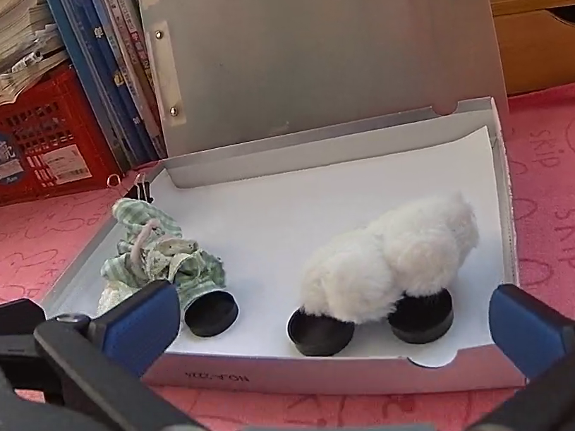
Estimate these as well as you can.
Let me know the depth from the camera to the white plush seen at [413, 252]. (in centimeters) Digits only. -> 23.2
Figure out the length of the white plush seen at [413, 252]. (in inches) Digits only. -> 3.7
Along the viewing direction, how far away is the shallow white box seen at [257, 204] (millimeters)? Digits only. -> 404
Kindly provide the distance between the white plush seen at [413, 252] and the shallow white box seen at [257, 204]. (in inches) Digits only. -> 7.8
